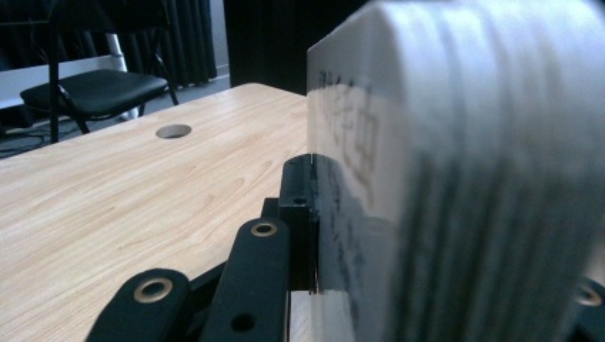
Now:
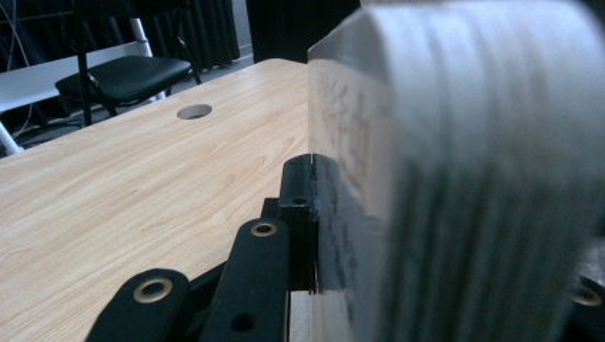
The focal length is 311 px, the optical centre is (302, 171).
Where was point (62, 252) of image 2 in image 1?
[33, 270]
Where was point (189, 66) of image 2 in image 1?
[165, 83]
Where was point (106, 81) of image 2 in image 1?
[77, 94]
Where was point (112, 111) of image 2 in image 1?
[82, 125]
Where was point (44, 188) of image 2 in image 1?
[14, 204]
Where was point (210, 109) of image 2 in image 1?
[189, 129]
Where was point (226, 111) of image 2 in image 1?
[205, 133]
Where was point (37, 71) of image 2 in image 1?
[2, 78]
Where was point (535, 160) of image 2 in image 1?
moved
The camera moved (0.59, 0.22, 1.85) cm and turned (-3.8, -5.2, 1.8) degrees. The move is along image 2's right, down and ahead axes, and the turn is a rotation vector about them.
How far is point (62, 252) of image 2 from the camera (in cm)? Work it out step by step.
Match in image 1: (33, 270)
Lens distortion: small
Without the rotation = (33, 270) rotated by (3.8, 5.2, -1.8) degrees = (86, 249)
Shift in x = 86 − 62 = 24 px
Pixels from centre = 86 − 302 = -216 px
Depth = (focal length × move right − pixels from centre × move ahead) / shift = (311 × 0.59 − (-216) × 1.85) / 24 = (183.49 − (-399.6)) / 24 = 583.09 / 24 = 24.3 cm
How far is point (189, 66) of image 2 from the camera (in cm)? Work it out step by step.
Match in image 1: (165, 83)
Lens distortion: small
Without the rotation = (165, 83) rotated by (3.8, 5.2, -1.8) degrees = (192, 68)
Shift in x = 192 − 189 = 3 px, too small to triangulate
Estimated depth ≈ 119.3 cm
